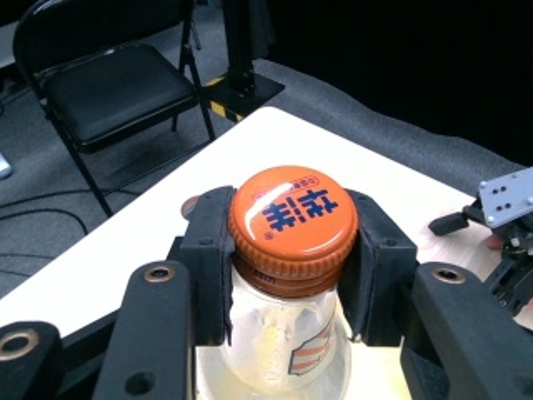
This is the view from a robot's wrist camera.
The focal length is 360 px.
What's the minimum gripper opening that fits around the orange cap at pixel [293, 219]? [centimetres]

Somewhere near 2.9 centimetres.

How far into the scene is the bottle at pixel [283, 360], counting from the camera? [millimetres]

That's 97 millimetres.

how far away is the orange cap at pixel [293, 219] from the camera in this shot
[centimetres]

Maybe 8.4 centimetres.

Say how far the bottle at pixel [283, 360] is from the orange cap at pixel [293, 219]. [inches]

Just about 1.6 inches.

